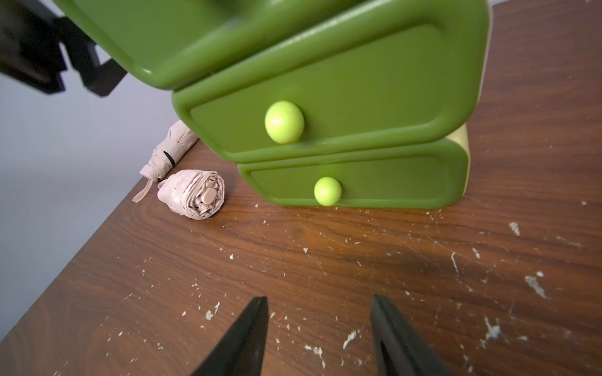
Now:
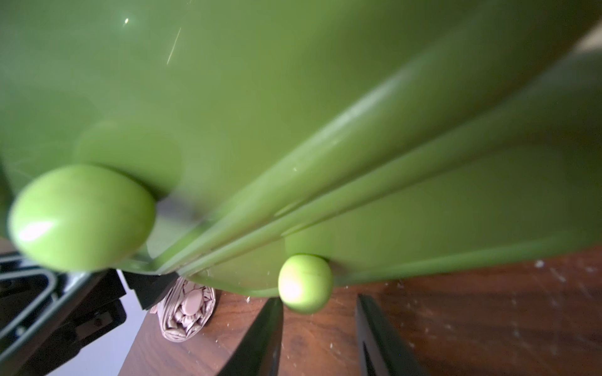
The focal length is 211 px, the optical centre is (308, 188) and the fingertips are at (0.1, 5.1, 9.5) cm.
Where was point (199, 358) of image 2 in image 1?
[205, 235]
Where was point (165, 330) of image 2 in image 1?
[186, 206]
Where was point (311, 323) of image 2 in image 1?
[308, 222]
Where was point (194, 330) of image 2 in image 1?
[205, 215]
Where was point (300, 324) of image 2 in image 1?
[300, 222]
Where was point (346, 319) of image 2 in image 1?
[333, 223]
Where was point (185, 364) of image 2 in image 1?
[186, 237]
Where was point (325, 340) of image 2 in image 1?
[317, 231]
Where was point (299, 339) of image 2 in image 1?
[298, 229]
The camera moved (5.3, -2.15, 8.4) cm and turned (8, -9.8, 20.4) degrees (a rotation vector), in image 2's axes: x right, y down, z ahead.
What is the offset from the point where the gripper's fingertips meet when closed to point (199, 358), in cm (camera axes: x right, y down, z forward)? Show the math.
Same point in image 1: (205, 235)
Lens distortion: small
Corrected for the turn = (205, 235) rotated by (-8, 9.8, -20.4) degrees = (269, 290)
Shift in x = 269 - 199 = 70 px
Pixels from centre = 269 - 308 = -39 px
Depth = (focal length * move right - pixels from centre * move ahead) / shift = (211 * 5.3 - (-39) * 8.4) / 70 = (1118.3 - (-327.6)) / 70 = 1445.9 / 70 = 20.7 cm
Right of the camera: about -10.8 cm
Down from the camera: about 15.6 cm
From the fingertips = (right, down, depth) - fingertips = (-10.8, 15.6, 20.7) - (0.1, 5.1, 9.5) = (-10.9, 10.5, 11.2) cm
Between the fingers? no
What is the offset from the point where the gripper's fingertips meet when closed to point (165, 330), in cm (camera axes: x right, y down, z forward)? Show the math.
Same point in image 1: (186, 206)
Lens distortion: small
Corrected for the turn = (186, 206) rotated by (-8, 9.8, -20.4) degrees = (244, 267)
Shift in x = 244 - 165 = 79 px
Pixels from centre = 244 - 308 = -64 px
Depth = (focal length * move right - pixels from centre * move ahead) / shift = (211 * 5.3 - (-64) * 8.4) / 79 = (1118.3 - (-537.6)) / 79 = 1655.9 / 79 = 21.0 cm
Right of the camera: about -14.4 cm
Down from the camera: about 13.3 cm
From the fingertips = (right, down, depth) - fingertips = (-14.4, 13.3, 21.0) - (0.1, 5.1, 9.5) = (-14.5, 8.2, 11.5) cm
Between the fingers? no
